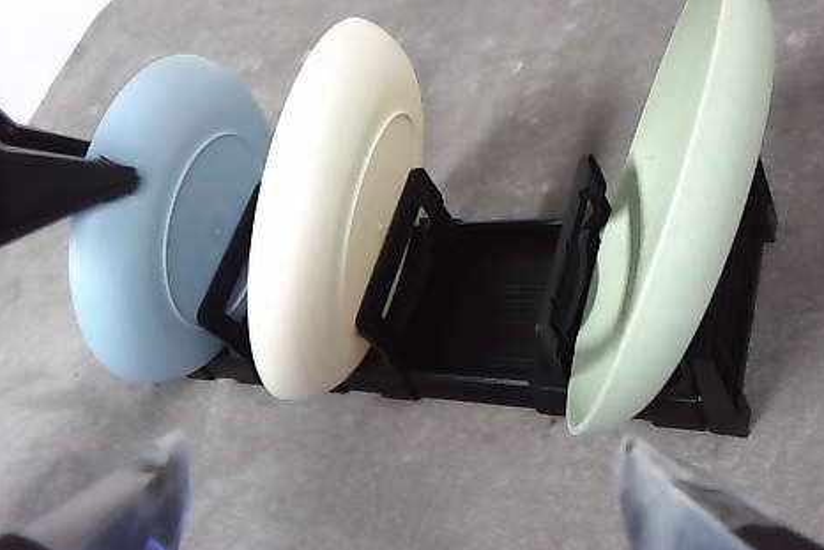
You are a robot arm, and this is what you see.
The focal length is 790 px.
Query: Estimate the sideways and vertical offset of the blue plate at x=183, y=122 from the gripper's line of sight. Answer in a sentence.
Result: In the plane normal to the approach direction, the tool must move to align with the blue plate at x=183, y=122 by 12 centimetres to the left and 1 centimetre up.
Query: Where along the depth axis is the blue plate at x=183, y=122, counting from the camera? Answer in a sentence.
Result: The blue plate at x=183, y=122 has a depth from the camera of 43 centimetres.
